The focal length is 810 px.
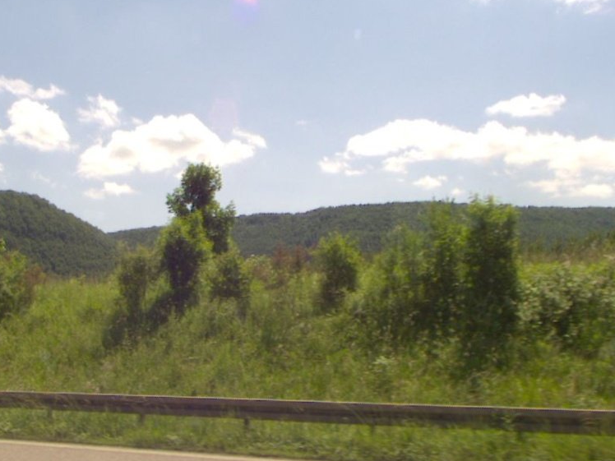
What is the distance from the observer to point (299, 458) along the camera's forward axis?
11.3 meters

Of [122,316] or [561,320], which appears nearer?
[561,320]

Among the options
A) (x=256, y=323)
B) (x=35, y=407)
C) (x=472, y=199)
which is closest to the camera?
(x=35, y=407)

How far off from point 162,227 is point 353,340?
258 inches

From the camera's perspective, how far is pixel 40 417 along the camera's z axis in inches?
542

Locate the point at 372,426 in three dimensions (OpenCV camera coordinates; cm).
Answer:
(91, 264, 1142)

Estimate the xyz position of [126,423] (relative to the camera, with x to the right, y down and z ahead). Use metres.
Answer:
(-3.04, 3.10, 13.10)

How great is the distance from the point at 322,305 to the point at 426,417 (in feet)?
24.1

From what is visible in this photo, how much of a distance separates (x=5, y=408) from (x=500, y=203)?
10.3 metres

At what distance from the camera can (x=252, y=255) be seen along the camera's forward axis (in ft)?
75.3

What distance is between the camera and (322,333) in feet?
55.7

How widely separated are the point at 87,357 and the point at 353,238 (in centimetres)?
671

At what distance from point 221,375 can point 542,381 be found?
20.0 ft

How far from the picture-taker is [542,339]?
15.4m

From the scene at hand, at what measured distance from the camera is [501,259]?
1647cm

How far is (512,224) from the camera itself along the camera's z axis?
16.4 m

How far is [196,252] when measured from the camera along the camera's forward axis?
20.6 m

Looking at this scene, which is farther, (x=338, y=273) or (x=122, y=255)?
(x=122, y=255)

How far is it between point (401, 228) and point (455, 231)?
3.93ft

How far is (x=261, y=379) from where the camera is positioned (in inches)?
630

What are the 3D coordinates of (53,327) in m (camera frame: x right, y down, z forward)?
(-6.50, 2.32, 19.89)

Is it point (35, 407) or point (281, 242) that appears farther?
point (281, 242)

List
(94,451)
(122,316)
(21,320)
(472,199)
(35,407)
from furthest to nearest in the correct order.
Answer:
(21,320) > (122,316) > (472,199) > (35,407) > (94,451)
